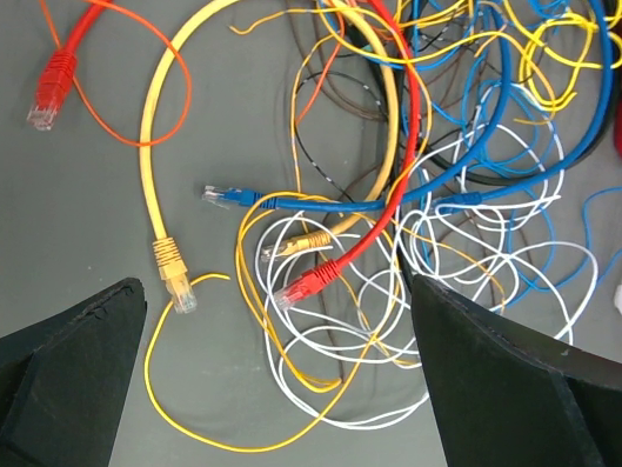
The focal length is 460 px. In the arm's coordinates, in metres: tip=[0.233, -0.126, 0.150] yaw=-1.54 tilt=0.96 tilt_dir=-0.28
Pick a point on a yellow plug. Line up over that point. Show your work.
Yellow plug: pixel (168, 258)
Spot straight below the gripper: (188, 265)
Error right in the image ≈ -0.014 m
Error up in the image ≈ 0.005 m
Image right, in the arm's axes = (cos(yaw), sin(yaw)) = (cos(-1.54), sin(-1.54)) = (0.031, -1.000)
Image up, in the arm's axes = (-sin(yaw), cos(yaw)) = (1.000, 0.031)
Move = error right × image right + error up × image up = -0.014 × (0.031, -1.000) + 0.005 × (1.000, 0.031) = (0.005, 0.014) m
Target = tip + move = (0.233, -0.126) + (0.005, 0.014) = (0.238, -0.112) m
Distance to move = √(0.005² + 0.014²) = 0.015 m
Already lined up (within 0.02 m)? 0.015 < 0.02, so yes
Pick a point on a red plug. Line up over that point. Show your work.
Red plug: pixel (53, 86)
Spot straight below the gripper: (188, 265)
Error right in the image ≈ -0.073 m
Error up in the image ≈ 0.092 m
Image right, in the arm's axes = (cos(yaw), sin(yaw)) = (cos(-1.54), sin(-1.54)) = (0.031, -1.000)
Image up, in the arm's axes = (-sin(yaw), cos(yaw)) = (1.000, 0.031)
Move = error right × image right + error up × image up = -0.073 × (0.031, -1.000) + 0.092 × (1.000, 0.031) = (0.090, 0.076) m
Target = tip + move = (0.233, -0.126) + (0.090, 0.076) = (0.323, -0.050) m
Distance to move = √(0.090² + 0.076²) = 0.118 m
Already lined up (within 0.02 m)? 0.118 ≥ 0.02, so no
